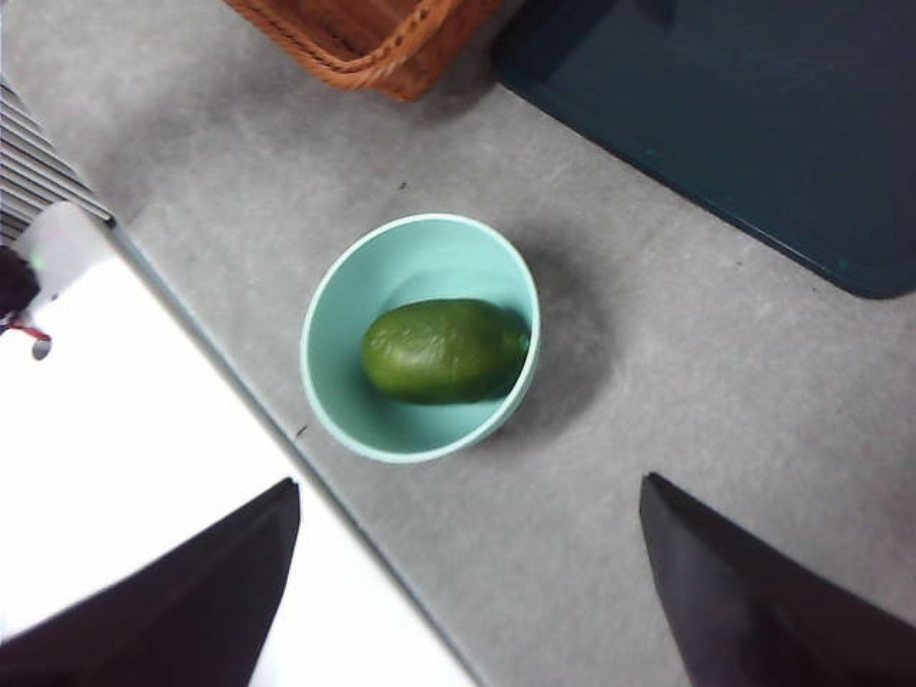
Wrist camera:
Euclidean distance to the pale teal bowl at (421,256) from fingertips: 9.0 in
